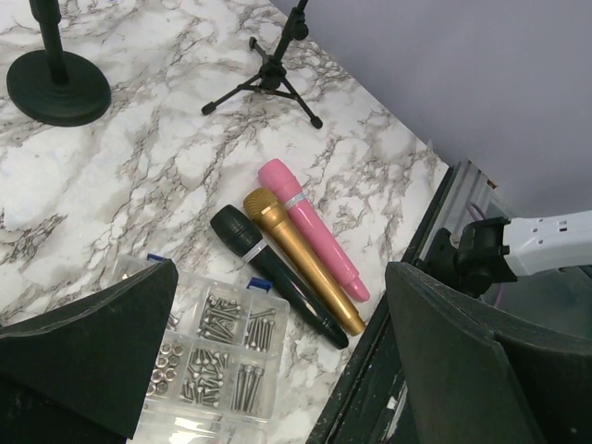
Query: Estimate how much forward motion is left before the fingertips draw level with the pink microphone at x=276, y=178. I need it in cm. Round it.
Result: 29 cm.
Query: What's the sideways correction so the jaws line up with the gold microphone at x=264, y=208, in cm? Round it.
Result: 4 cm left.
Query: Sideways, where's the black microphone at x=233, y=227 compared to the fingertips, in cm? Round it.
Result: 7 cm left.
Query: Would a move to the left bring the gripper in line with the pink microphone at x=276, y=178? Yes or no?
Result: Yes.
Query: how far till the fingertips are even with the gold microphone at x=264, y=208
I need it in cm. Round it.
Result: 23 cm.
Query: Along the approach vector, what's the offset from the TCP to the black microphone at x=233, y=227, in cm? Round it.
Result: 20 cm.
